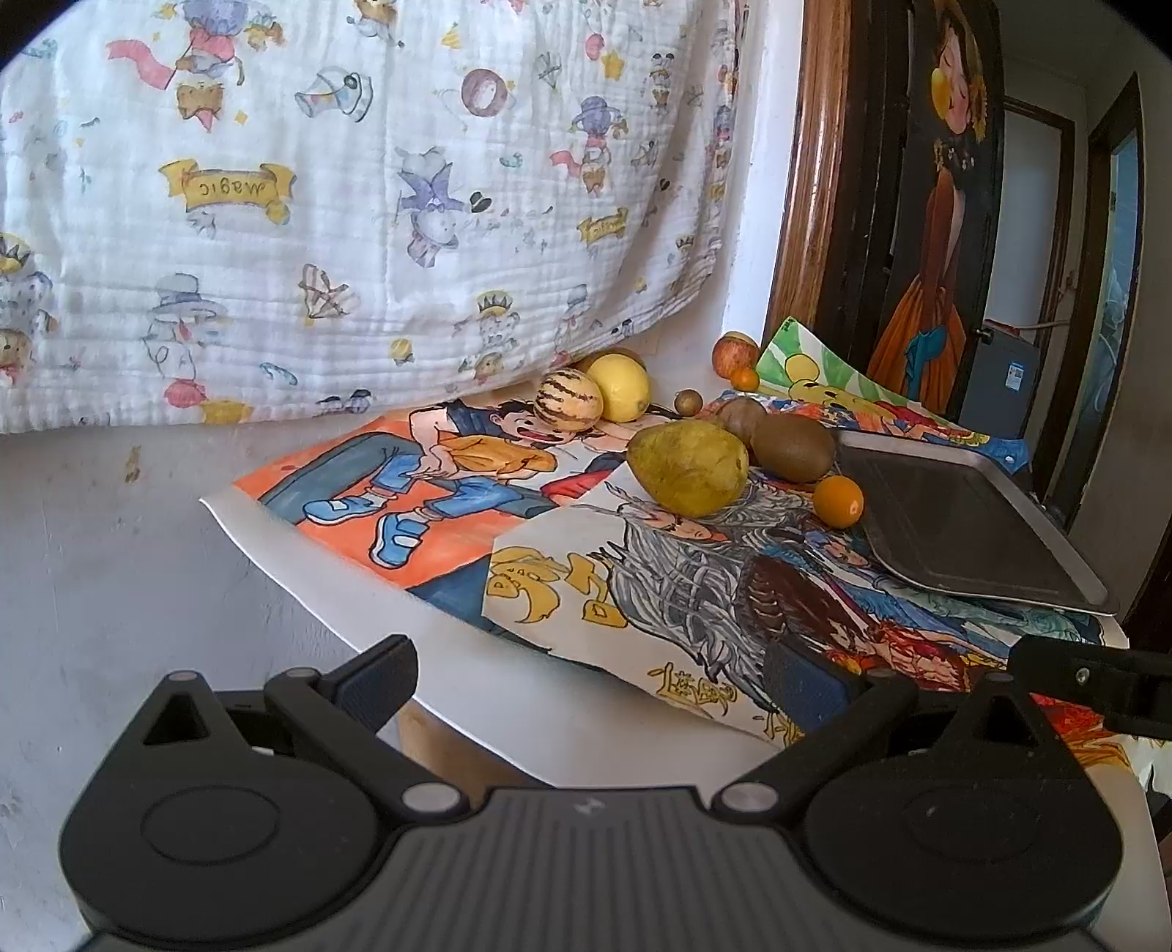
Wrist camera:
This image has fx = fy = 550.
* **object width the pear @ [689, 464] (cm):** 6
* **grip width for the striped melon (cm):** 5
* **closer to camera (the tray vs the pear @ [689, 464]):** pear
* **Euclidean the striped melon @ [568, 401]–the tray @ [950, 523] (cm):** 31
